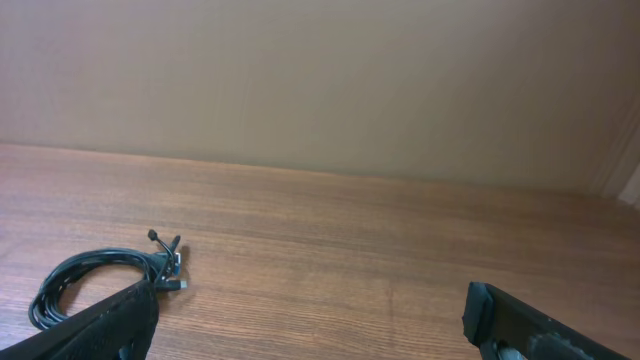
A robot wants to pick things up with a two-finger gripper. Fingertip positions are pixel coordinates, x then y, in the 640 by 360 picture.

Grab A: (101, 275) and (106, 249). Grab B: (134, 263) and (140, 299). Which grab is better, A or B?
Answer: A

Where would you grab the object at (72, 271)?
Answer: [[118, 245], [119, 277]]

